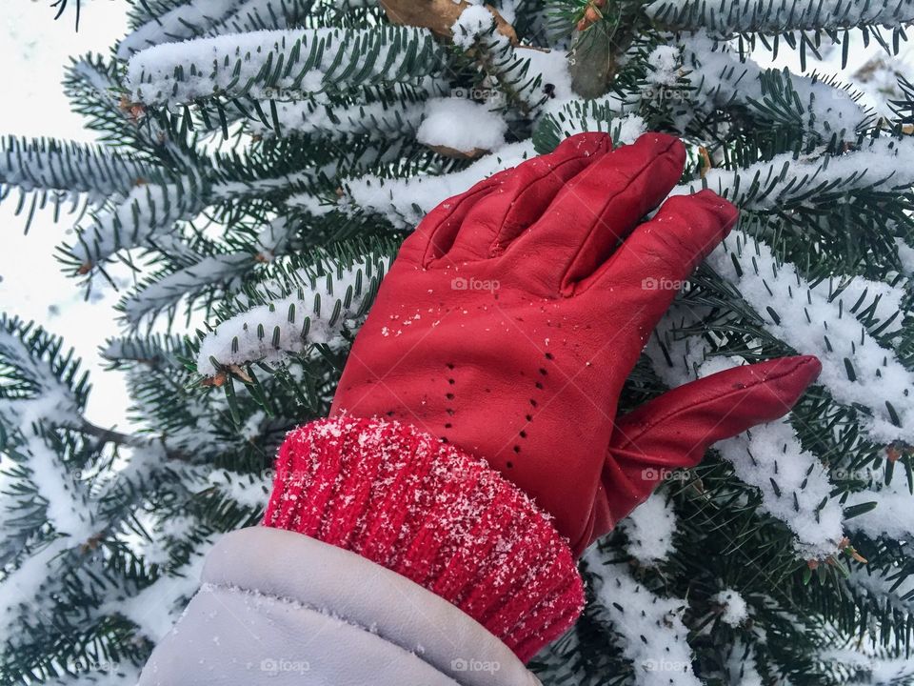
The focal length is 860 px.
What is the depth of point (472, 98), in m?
0.330
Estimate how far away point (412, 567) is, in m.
0.261
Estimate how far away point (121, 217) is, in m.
0.314
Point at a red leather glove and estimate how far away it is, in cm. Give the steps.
Pixel: (558, 328)
Opposite edges: (360, 332), (813, 358)
Span in pixels = √((813 - 360)² + (358 - 332)²) = 454 px
True span ≈ 15.0 cm
Depth = focal length × true span / span in pixels = 860 × 15.0 / 454 = 28.4 cm
